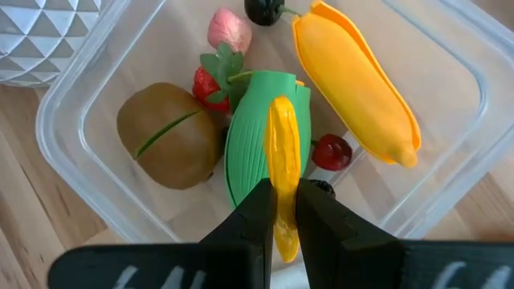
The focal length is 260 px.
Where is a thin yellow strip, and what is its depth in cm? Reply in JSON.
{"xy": [280, 156], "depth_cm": 9.6}
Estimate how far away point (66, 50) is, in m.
0.168
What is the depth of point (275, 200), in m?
0.094
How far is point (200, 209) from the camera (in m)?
0.187
